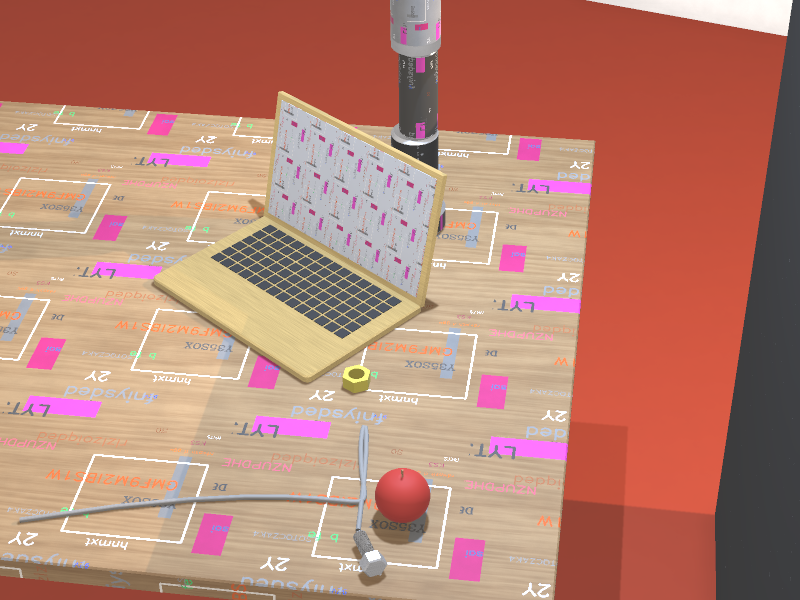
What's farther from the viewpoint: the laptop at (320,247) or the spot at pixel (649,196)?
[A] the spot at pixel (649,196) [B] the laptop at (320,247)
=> A
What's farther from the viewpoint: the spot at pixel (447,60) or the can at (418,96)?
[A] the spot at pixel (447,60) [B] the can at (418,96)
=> A
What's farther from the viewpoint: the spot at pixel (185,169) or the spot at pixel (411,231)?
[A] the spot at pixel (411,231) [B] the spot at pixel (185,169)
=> B
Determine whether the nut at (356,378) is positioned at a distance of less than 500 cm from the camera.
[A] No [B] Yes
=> B
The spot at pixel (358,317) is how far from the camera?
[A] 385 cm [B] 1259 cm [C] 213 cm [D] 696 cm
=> C
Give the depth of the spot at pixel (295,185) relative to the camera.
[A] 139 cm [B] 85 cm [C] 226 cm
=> C
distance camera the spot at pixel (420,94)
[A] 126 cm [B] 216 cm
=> B
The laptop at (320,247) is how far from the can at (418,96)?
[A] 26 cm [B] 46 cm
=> A
